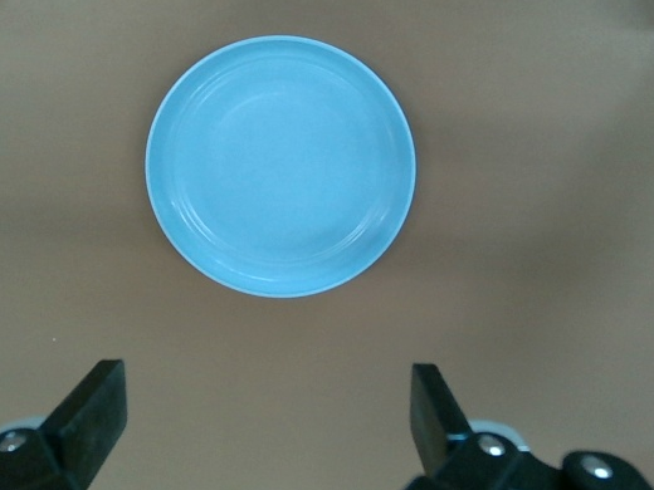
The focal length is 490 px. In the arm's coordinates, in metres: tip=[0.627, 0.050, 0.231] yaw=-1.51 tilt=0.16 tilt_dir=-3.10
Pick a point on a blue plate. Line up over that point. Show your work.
Blue plate: at (281, 167)
Where the gripper would land: (289, 196)
Error right in the image ≈ -0.007 m
Error up in the image ≈ 0.023 m
Image right, in the arm's axes = (cos(yaw), sin(yaw)) = (cos(-1.51), sin(-1.51)) = (0.061, -0.998)
Image up, in the arm's axes = (-sin(yaw), cos(yaw)) = (0.998, 0.061)
Move = error right × image right + error up × image up = -0.007 × (0.061, -0.998) + 0.023 × (0.998, 0.061) = (0.023, 0.008) m
New position = tip + move = (0.627, 0.050) + (0.023, 0.008) = (0.650, 0.058) m
Distance to move = √(0.023² + 0.008²) = 0.024 m
Lined up before moving (within 0.02 m)? 0.024 ≥ 0.02, so no
